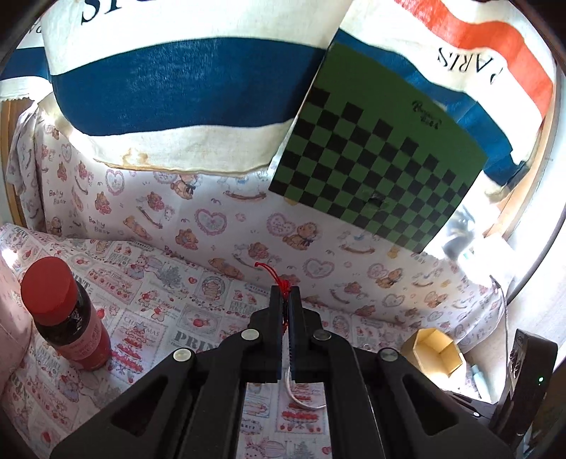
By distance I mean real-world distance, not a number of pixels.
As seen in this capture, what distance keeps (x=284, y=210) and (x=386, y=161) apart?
0.10m

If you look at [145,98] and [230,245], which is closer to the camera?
[145,98]

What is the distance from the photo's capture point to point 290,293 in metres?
0.11

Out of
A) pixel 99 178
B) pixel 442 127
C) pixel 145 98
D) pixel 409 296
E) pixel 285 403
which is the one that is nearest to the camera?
pixel 145 98

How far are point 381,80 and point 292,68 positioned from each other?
62 millimetres

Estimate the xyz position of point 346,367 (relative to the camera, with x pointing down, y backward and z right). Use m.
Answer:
(0.044, -0.061, 0.022)

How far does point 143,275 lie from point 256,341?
0.20 meters

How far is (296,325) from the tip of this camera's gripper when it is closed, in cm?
4.4

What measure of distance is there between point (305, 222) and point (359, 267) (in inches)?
3.57

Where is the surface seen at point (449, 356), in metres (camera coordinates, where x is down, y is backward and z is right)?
(0.205, -0.242, 0.285)

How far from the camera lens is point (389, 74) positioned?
10.7 centimetres

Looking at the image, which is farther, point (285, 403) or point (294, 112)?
point (285, 403)

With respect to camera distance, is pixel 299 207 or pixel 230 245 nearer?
pixel 299 207

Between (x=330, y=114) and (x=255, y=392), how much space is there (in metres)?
0.24

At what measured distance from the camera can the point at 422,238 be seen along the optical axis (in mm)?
188

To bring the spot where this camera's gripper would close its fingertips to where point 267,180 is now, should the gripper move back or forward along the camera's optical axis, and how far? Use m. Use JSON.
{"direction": "forward", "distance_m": 0.064}

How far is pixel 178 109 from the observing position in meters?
0.11

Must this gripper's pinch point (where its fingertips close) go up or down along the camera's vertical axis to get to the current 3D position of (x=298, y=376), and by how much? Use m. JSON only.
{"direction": "down", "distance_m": 0.017}

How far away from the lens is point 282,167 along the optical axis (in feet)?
0.53

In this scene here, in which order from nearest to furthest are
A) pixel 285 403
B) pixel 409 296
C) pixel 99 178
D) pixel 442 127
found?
pixel 442 127
pixel 285 403
pixel 99 178
pixel 409 296

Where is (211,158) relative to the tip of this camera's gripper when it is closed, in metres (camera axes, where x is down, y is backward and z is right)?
(-0.092, -0.019, -0.052)

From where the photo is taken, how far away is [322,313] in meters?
0.28

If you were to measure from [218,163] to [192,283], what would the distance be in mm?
151

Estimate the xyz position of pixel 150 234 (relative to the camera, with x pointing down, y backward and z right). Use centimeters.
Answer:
(-0.2, -23.9, -16.6)

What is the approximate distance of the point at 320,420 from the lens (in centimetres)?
15.6

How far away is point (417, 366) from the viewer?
8.00 inches

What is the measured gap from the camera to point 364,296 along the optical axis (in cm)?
27.3
